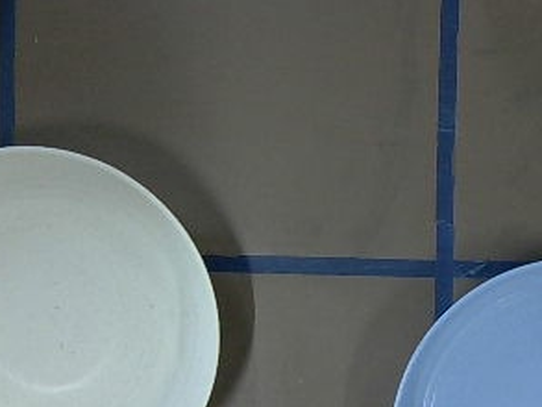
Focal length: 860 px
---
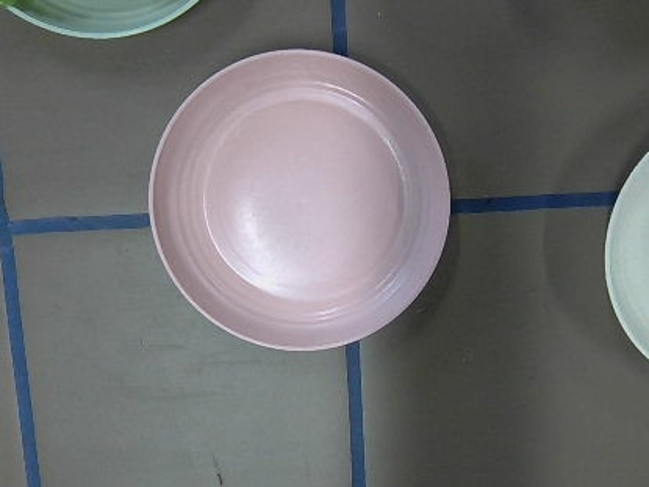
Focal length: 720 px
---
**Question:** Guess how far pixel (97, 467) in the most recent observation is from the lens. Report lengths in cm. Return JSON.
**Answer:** {"answer_cm": 54.5}

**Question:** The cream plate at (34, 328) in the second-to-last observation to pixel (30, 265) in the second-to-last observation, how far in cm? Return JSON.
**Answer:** {"answer_cm": 3.6}

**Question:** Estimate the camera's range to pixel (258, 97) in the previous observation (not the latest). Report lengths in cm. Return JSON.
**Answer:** {"answer_cm": 48.9}

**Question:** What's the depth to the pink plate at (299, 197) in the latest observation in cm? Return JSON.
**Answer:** {"answer_cm": 51.0}

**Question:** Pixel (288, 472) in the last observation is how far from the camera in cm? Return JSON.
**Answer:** {"answer_cm": 53.9}

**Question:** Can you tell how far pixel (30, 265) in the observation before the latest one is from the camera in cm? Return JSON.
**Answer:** {"answer_cm": 50.6}

